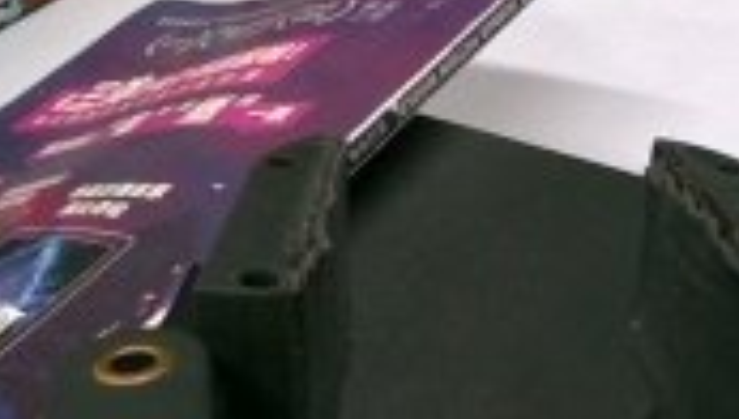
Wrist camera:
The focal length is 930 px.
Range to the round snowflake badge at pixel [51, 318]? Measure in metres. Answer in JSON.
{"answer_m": null}
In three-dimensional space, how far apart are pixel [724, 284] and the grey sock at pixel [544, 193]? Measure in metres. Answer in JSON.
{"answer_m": null}
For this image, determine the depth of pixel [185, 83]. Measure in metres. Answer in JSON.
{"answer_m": 0.259}
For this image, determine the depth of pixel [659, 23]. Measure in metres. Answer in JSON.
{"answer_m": 0.288}
